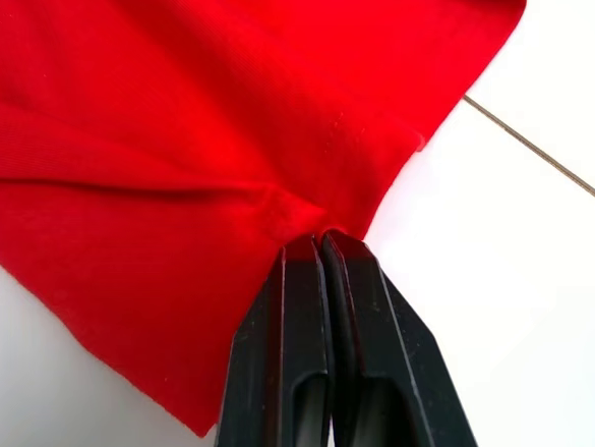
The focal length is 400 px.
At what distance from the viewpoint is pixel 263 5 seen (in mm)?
129

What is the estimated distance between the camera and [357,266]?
7.3 cm

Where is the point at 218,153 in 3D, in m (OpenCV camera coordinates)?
(-0.021, -0.019, 0.108)

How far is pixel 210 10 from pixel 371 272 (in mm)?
94

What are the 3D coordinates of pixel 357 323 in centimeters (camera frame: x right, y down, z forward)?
(0.9, 1.5, 6.1)

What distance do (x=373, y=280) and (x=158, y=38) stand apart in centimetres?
10.2

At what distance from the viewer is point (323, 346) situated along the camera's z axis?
59mm

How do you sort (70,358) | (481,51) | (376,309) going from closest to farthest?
1. (376,309)
2. (70,358)
3. (481,51)

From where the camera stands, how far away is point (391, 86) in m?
0.121

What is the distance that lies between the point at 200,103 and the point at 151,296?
5.5 centimetres

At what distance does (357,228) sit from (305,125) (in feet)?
0.096

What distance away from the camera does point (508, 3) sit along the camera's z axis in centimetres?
14.4

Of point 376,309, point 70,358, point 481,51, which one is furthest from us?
point 481,51

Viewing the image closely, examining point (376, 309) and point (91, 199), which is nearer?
point (376, 309)

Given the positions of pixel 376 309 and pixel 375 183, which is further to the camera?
pixel 375 183

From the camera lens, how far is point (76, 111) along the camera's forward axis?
11.4 cm

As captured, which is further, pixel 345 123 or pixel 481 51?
pixel 481 51

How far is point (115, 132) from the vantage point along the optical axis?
0.365ft

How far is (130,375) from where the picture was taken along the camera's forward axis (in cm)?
9.0

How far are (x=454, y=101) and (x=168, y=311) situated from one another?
105mm

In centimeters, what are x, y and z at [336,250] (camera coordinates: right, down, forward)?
(0.8, 0.5, 7.8)

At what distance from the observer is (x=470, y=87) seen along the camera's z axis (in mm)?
132
